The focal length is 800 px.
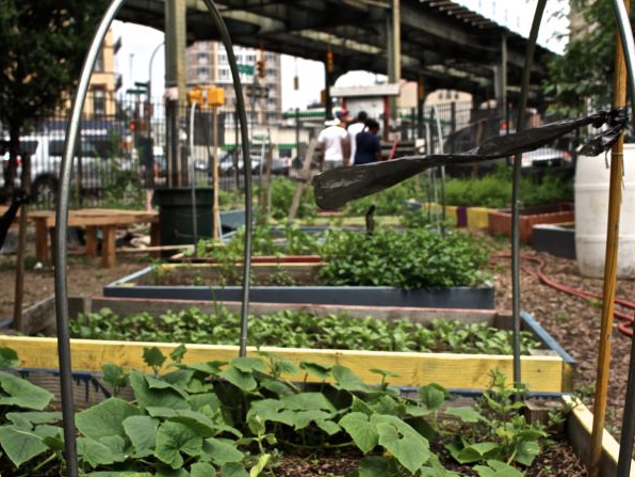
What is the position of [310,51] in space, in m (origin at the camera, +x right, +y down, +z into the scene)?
(-0.27, -7.30, 31.20)

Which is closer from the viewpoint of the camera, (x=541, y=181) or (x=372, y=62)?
(x=541, y=181)

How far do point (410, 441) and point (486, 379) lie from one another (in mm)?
1135

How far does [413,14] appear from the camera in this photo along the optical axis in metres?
29.2

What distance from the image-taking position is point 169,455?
7.49 ft

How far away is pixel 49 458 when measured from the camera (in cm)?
254

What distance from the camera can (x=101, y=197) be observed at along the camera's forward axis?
1475 cm

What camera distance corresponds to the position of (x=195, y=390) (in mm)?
2909

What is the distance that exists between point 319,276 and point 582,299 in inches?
91.2

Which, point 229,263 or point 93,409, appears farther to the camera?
point 229,263

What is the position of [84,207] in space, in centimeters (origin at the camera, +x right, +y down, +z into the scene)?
(-395, -53, 1349)

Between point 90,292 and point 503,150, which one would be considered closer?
point 503,150

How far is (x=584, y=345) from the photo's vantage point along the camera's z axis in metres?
5.20

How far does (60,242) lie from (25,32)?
9733mm

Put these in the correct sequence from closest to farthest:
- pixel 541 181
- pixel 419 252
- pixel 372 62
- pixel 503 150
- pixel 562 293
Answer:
pixel 503 150 < pixel 419 252 < pixel 562 293 < pixel 541 181 < pixel 372 62

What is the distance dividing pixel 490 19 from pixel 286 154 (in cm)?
2621

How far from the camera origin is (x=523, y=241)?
1028cm

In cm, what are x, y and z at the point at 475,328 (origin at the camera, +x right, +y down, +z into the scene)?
(84, 47, 422)

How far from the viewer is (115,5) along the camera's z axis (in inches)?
82.4

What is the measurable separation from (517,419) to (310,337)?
66.1 inches

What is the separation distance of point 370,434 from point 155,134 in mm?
14664

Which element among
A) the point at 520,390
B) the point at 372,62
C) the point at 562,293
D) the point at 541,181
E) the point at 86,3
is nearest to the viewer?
the point at 520,390

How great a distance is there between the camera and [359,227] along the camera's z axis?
9538mm
